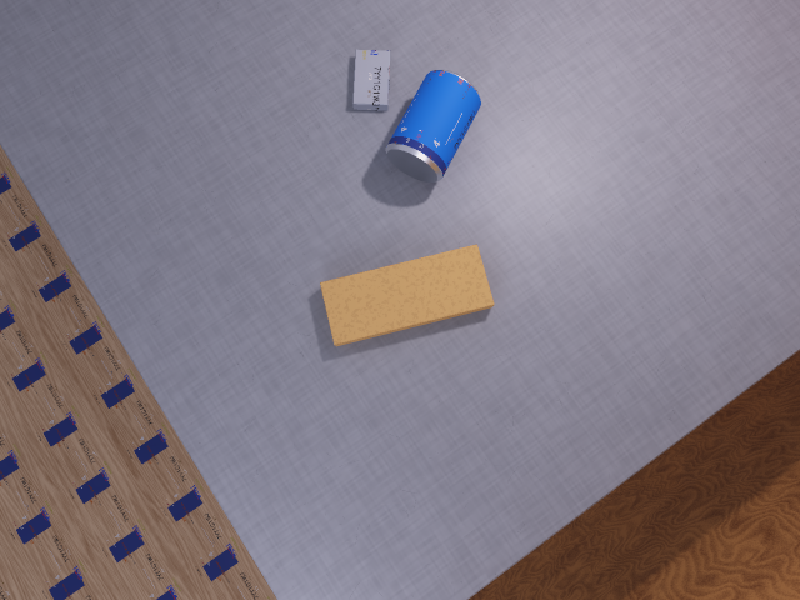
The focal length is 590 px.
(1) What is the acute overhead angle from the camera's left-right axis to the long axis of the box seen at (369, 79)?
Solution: approx. 88 deg
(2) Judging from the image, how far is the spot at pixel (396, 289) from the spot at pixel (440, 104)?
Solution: approx. 21.2 cm
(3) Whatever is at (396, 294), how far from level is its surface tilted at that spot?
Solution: approx. 0 deg
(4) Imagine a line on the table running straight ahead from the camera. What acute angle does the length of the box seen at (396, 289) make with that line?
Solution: approx. 75 deg
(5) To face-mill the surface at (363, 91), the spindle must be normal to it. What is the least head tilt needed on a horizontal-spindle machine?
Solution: approx. 90 deg
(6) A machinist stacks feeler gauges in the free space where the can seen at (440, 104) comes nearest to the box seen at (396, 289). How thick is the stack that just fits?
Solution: approx. 8.4 cm
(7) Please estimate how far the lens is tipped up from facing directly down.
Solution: approx. 10 deg
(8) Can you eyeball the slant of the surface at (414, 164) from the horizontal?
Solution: approx. 90 deg
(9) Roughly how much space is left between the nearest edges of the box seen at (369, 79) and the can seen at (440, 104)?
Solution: approx. 3.3 cm
